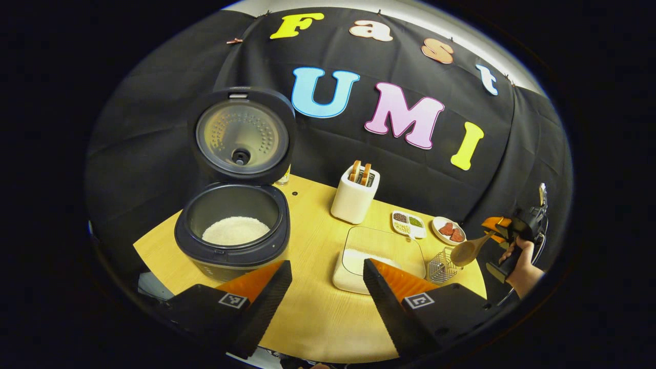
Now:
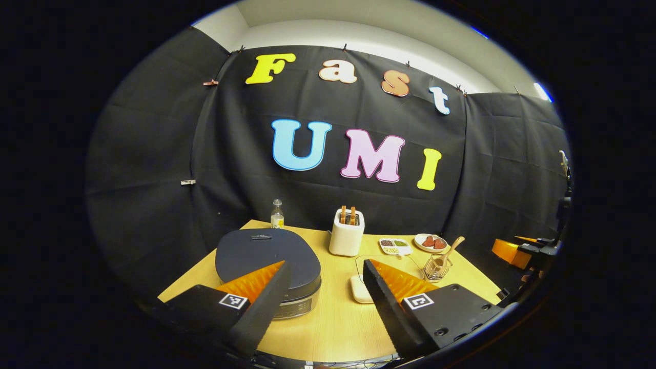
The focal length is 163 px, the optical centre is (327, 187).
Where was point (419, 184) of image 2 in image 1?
[453, 159]
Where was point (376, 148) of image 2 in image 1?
[409, 107]
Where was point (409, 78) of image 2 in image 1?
[453, 50]
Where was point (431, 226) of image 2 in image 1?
[455, 211]
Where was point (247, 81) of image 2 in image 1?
[271, 36]
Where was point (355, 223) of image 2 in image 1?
[367, 183]
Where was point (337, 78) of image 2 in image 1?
[370, 35]
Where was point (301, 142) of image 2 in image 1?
[323, 90]
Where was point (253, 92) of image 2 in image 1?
[277, 45]
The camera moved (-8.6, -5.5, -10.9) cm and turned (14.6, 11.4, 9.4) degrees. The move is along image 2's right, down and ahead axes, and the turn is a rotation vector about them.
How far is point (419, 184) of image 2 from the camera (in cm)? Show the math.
In image 1: (453, 159)
Lens distortion: too large to triangulate
Estimated depth ≈ 95.0 cm
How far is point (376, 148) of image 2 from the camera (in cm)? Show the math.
In image 1: (409, 107)
Lens distortion: too large to triangulate
Estimated depth ≈ 89.9 cm
